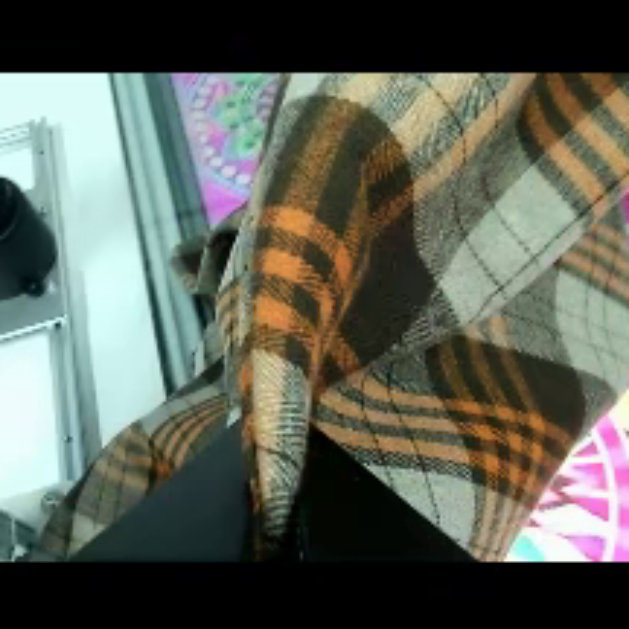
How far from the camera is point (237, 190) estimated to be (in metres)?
0.73

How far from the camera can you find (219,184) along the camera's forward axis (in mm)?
741

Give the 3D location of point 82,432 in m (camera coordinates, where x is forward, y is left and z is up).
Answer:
(0.574, 0.205, -0.104)

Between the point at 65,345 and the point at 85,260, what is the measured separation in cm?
11.2

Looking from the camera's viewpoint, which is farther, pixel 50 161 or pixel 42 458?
pixel 50 161

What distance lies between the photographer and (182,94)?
840mm

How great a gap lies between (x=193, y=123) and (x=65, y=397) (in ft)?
1.24

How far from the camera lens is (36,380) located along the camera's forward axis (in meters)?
0.61

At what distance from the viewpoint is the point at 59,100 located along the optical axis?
0.86 meters

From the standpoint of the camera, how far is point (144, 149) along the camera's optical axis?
0.79 metres

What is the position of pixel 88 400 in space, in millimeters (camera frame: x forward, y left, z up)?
(596, 207, -79)

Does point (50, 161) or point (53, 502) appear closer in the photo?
point (53, 502)

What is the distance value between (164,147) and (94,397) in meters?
0.33

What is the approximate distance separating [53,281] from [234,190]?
0.21 m

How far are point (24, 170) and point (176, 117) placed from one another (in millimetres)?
192

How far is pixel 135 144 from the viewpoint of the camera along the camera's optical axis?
2.618 ft

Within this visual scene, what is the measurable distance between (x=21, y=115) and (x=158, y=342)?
0.43 meters

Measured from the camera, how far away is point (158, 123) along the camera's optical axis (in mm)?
814

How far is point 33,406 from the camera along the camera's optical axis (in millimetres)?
595

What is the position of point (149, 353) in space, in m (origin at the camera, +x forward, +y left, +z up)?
(0.622, 0.156, -0.037)

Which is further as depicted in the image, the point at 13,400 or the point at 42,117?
the point at 42,117
